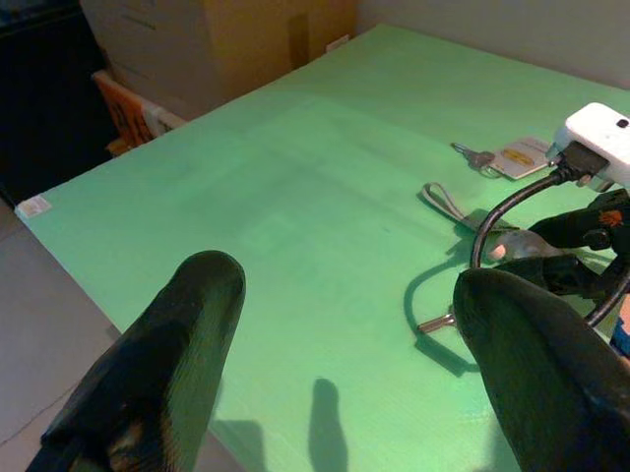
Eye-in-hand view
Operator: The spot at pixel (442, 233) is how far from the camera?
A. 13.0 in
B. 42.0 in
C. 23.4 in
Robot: A
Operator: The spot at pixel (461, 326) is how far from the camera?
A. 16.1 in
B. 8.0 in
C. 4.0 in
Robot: C
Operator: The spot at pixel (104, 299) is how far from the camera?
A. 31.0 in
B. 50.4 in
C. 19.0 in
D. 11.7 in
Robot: D
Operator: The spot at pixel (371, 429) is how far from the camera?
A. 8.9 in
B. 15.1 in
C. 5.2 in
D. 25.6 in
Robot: A
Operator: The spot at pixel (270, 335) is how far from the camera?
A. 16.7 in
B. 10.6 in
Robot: B
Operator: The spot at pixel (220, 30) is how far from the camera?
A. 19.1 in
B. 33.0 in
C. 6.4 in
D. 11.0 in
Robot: A
